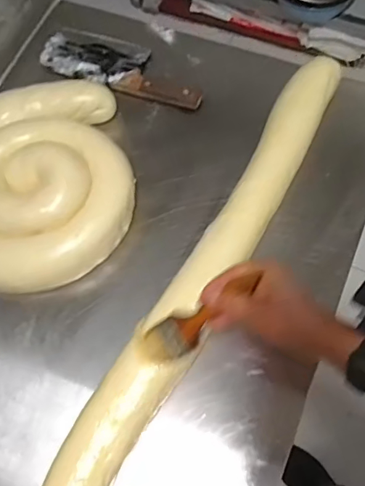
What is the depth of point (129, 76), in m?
0.729
